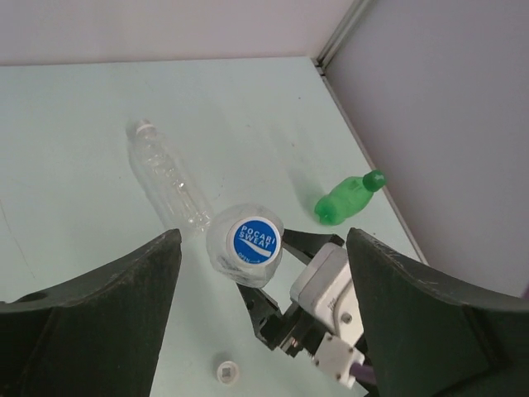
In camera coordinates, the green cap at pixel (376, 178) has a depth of 0.497 m.
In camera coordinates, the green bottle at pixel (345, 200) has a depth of 0.553 m.
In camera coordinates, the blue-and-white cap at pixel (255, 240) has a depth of 0.185 m.
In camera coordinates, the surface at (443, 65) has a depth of 0.621 m.
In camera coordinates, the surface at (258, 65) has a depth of 0.737 m.
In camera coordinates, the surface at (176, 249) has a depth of 0.146 m.
